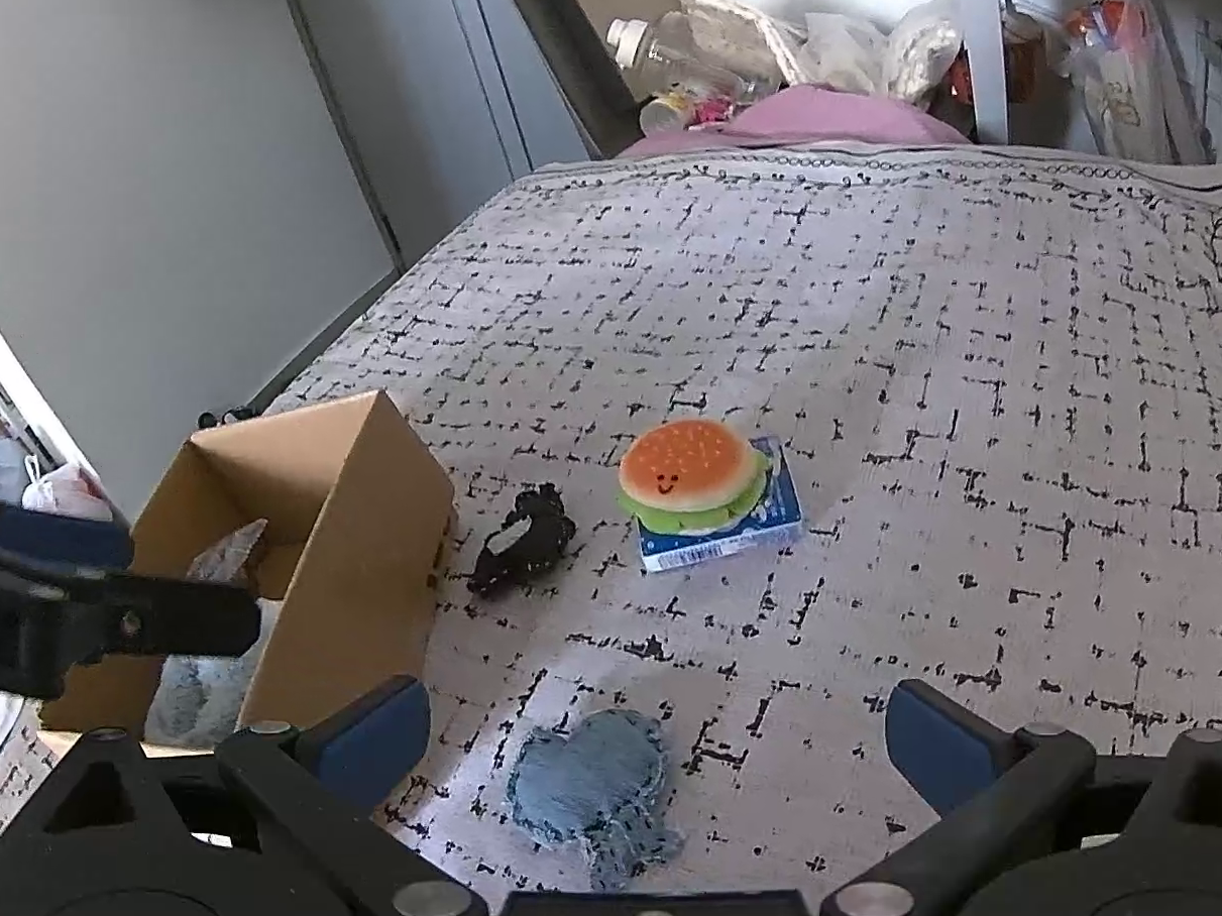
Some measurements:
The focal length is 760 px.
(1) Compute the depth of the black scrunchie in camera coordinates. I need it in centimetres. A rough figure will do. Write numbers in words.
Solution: thirty-six centimetres
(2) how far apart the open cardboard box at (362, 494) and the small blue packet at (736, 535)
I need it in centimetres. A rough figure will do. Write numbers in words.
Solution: seventeen centimetres
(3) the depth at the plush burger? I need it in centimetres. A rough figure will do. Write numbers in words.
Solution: thirty centimetres
